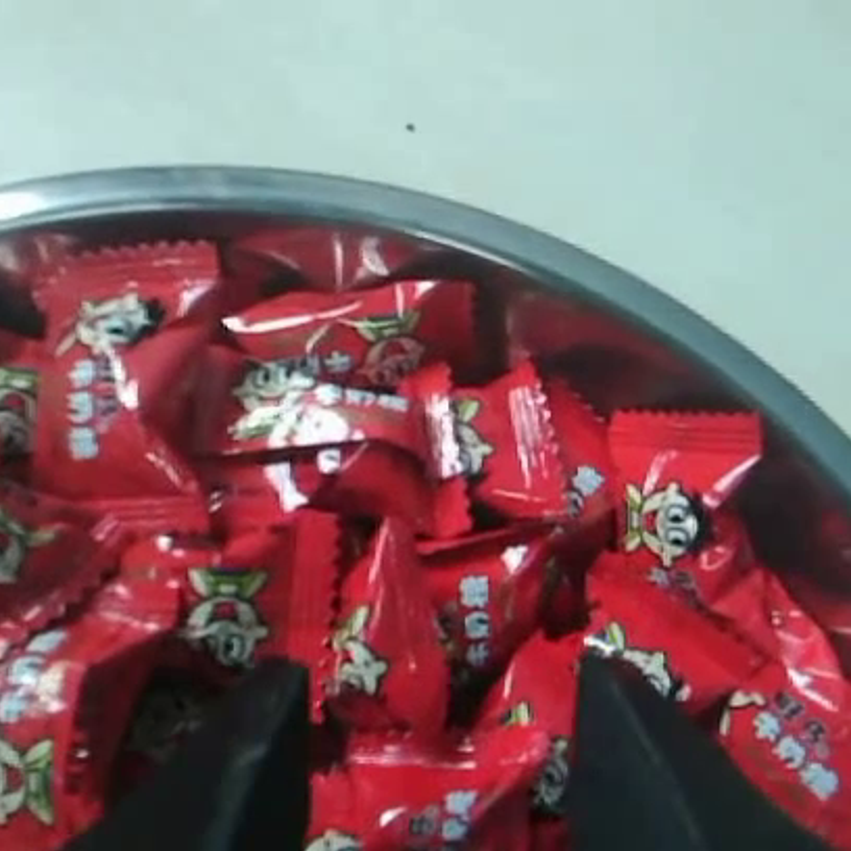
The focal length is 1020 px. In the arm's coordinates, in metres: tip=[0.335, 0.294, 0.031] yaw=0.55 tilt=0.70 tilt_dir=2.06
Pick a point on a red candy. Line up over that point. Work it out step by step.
Red candy: pixel (382, 672)
Where the gripper would land: (431, 747)
Gap right in the picture ≈ -0.007 m
Gap up in the picture ≈ 0.009 m
Picture right, in the arm's axes = (cos(yaw), sin(yaw)) = (cos(0.55), sin(0.55)) = (0.853, 0.523)
Picture up, in the arm's axes = (-sin(yaw), cos(yaw)) = (-0.523, 0.853)
Move = gap right × picture right + gap up × picture up = -0.007 × (0.853, 0.523) + 0.009 × (-0.523, 0.853) = (-0.011, 0.004) m
Goal = tip + move = (0.335, 0.294) + (-0.011, 0.004) = (0.324, 0.298) m
Distance to move = √((-0.011)² + 0.004²) = 0.012 m
Lined up before moving (within 0.02 m)? 0.012 < 0.02, so yes
